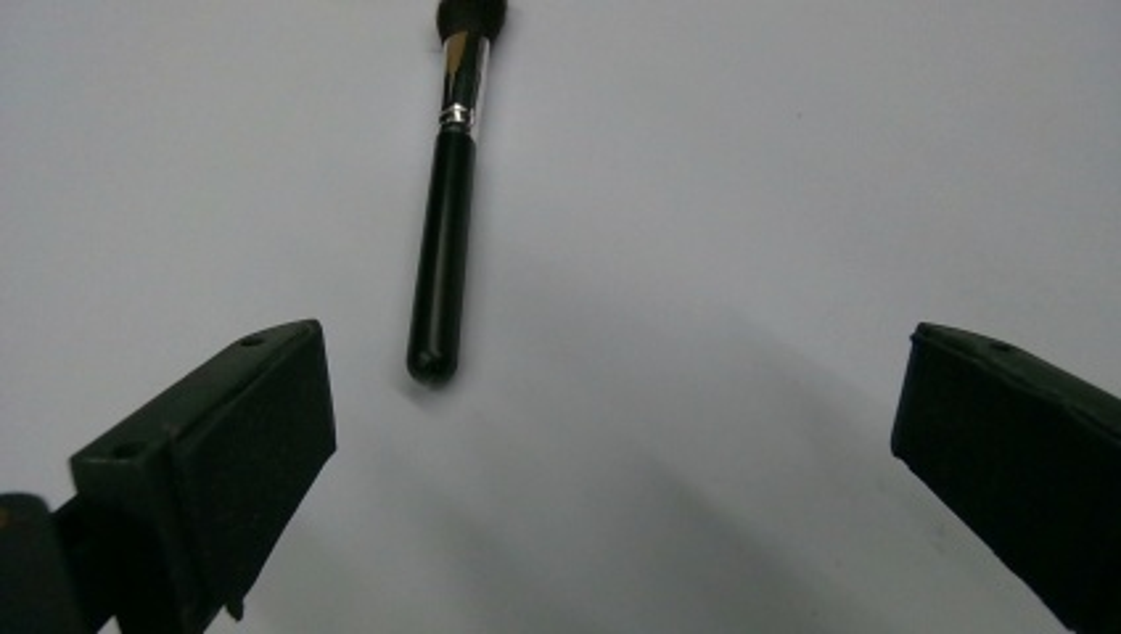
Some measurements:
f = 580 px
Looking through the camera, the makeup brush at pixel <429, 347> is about 0.13 metres away.
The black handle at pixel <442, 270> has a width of 0.01 metres.
